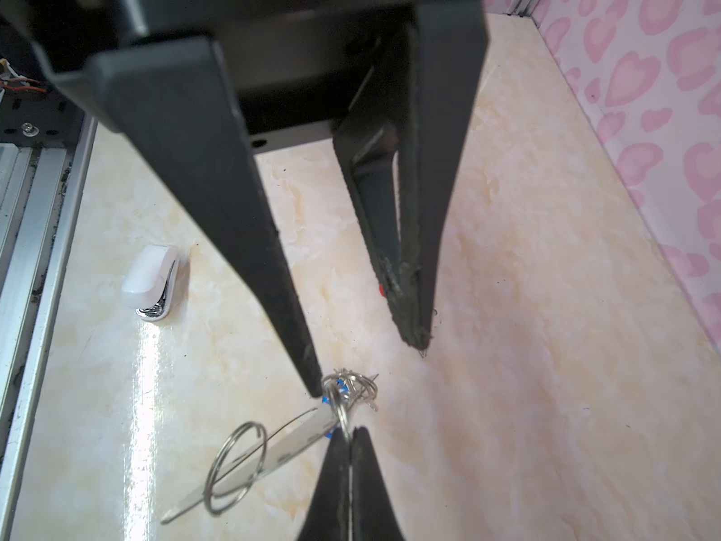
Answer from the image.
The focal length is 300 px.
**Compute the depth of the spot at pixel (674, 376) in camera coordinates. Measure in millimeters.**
About 363 mm

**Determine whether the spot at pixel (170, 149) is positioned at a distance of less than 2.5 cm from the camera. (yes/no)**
No

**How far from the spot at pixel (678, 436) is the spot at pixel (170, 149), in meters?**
About 0.50 m

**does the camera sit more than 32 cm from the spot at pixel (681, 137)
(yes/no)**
Yes

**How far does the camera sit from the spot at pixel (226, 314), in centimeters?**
About 28 cm

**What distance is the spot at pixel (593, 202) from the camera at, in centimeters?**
About 45 cm

